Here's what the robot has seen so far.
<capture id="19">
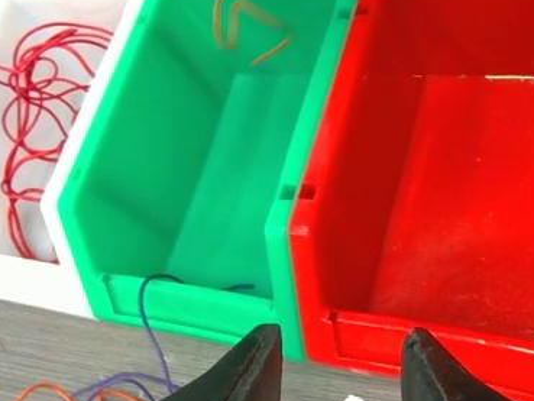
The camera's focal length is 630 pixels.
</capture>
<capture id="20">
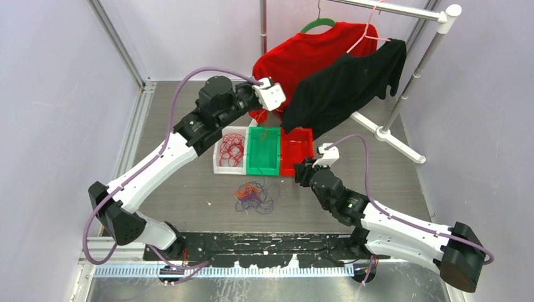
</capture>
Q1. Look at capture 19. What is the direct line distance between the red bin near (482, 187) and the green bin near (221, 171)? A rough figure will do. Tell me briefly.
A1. Estimated: 151 millimetres.

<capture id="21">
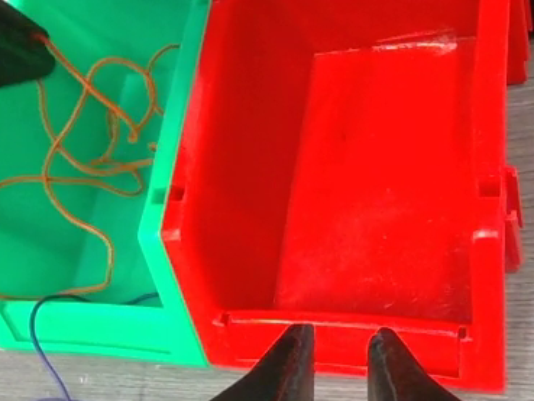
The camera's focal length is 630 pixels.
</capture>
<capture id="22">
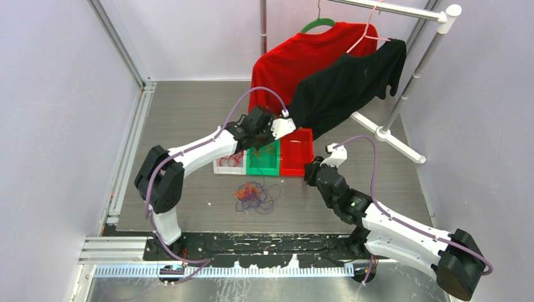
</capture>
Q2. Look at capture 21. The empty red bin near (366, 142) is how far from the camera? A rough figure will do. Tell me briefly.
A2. Estimated at 301 millimetres.

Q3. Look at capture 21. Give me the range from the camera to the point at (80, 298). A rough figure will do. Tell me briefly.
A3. Looks like 317 millimetres.

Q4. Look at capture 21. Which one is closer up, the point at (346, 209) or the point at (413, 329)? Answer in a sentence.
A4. The nearer one is the point at (413, 329).

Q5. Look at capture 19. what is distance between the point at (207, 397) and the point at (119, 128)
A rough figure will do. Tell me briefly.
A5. 240 millimetres

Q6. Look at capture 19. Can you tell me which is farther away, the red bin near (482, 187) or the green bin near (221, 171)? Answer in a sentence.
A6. The green bin is more distant.

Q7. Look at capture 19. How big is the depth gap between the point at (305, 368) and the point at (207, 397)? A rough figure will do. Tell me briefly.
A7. 199 millimetres farther.

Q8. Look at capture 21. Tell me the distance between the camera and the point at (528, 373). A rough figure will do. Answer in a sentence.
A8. The depth is 229 millimetres.

